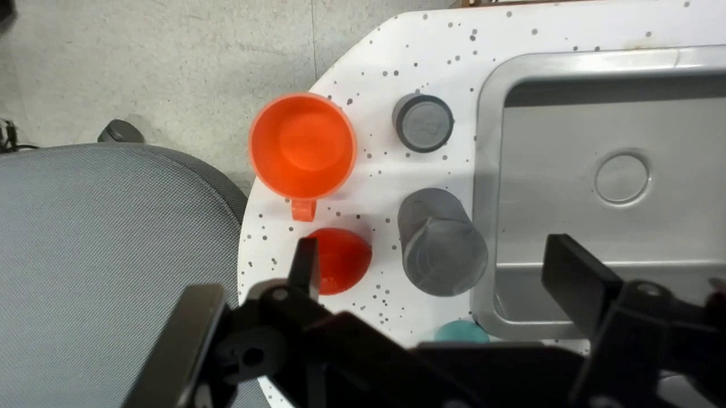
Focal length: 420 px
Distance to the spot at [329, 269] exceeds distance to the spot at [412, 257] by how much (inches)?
1.7 in

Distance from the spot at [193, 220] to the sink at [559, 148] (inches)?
12.4 in

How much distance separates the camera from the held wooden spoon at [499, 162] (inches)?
Not visible

